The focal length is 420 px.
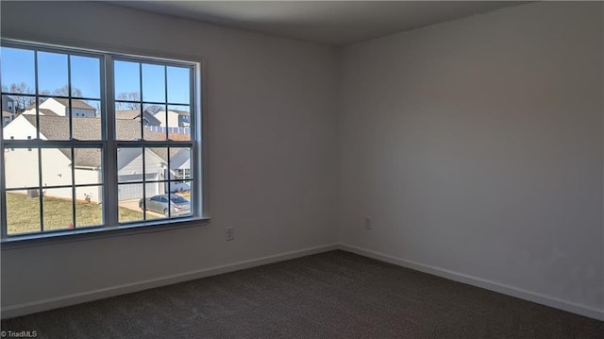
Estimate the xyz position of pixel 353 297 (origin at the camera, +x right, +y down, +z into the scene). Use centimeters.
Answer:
(43, 107, 352)

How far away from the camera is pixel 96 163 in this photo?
3502mm

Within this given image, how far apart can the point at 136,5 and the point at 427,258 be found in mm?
3499

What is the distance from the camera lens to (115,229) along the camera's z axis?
352 centimetres

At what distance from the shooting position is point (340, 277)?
13.3 feet

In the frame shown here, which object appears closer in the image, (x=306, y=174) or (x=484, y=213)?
(x=484, y=213)

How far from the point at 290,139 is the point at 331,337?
2.36m

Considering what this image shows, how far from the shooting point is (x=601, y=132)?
3053 millimetres

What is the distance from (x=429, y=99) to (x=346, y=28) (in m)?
1.07

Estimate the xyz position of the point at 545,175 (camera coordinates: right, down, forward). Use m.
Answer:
(1.93, 0.04, 3.34)

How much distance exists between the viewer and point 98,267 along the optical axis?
11.4 feet

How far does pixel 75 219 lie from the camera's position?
3410mm

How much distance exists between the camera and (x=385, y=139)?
4.55m

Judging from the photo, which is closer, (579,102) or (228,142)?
(579,102)

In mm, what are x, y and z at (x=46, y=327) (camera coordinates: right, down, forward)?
(-1776, 1096, 2939)

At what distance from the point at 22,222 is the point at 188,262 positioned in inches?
54.4

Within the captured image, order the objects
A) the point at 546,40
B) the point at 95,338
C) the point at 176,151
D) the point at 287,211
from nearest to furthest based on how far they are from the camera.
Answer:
the point at 95,338, the point at 546,40, the point at 176,151, the point at 287,211

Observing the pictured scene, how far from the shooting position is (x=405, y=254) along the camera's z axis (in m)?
4.40

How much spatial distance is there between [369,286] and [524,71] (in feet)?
7.33

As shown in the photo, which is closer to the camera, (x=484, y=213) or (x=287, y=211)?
(x=484, y=213)

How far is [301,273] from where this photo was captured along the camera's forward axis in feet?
13.6

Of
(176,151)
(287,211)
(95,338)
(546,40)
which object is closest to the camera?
(95,338)

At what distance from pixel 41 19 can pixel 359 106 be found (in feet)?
10.2
